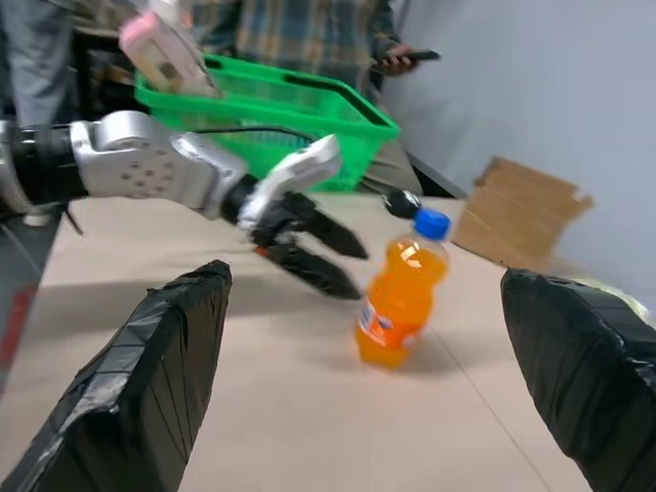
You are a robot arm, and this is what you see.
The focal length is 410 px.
The actual distance between the plaid shirt at [308, 31] and point [45, 392] is close to 0.882m.
The estimated depth of the plaid shirt at [308, 31] from the camera is 0.917m.
In this image, the depth of point [200, 188] is roughly 0.349m.
Depth-wise, of point [308, 33] and point [436, 228], the nearer is point [436, 228].
